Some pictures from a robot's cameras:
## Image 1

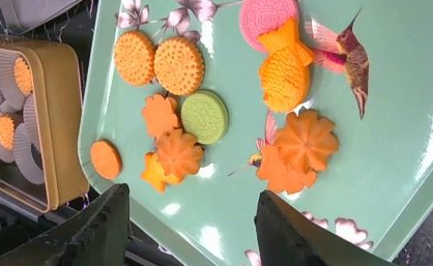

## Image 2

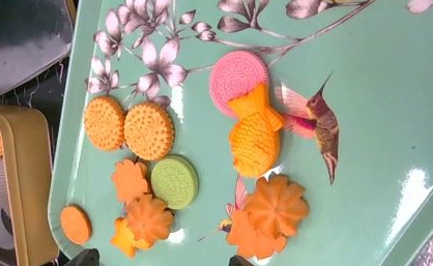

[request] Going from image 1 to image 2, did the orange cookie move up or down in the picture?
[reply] down
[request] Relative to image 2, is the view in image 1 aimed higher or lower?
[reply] lower
